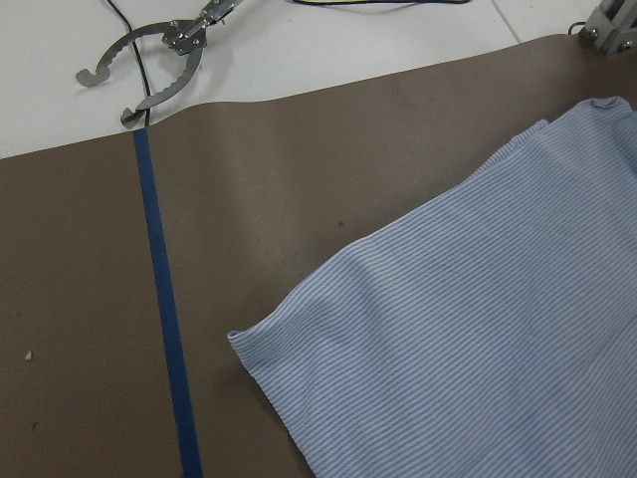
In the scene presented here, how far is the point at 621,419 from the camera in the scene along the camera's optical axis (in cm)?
25.8

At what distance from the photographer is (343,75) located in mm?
505

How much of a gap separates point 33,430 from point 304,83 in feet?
1.296

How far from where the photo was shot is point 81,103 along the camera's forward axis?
19.00 inches

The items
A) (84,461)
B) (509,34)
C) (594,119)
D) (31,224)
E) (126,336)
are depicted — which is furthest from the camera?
(509,34)

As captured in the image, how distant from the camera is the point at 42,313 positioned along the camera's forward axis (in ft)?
0.930

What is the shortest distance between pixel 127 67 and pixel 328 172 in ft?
1.024

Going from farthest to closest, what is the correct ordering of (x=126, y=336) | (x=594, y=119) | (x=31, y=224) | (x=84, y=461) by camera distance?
1. (x=594, y=119)
2. (x=31, y=224)
3. (x=126, y=336)
4. (x=84, y=461)

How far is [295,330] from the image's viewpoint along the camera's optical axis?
0.260 meters

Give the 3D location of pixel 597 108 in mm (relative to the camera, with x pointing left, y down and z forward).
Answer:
(-211, -101, 350)

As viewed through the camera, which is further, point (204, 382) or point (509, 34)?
point (509, 34)

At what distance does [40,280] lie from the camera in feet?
0.960

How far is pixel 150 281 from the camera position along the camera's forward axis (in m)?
0.292

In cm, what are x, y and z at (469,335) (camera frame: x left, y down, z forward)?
(-9.1, 5.6, 28.0)

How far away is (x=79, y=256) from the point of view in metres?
0.300

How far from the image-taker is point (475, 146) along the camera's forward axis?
340 millimetres

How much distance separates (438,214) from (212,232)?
149mm

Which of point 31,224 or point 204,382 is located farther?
point 31,224

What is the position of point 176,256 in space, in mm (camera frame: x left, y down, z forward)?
(92, 9, 299)

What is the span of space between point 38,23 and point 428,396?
1.914 feet

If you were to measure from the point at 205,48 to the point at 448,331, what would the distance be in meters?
0.416

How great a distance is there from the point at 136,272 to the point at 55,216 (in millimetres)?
74

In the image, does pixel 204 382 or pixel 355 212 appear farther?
pixel 355 212
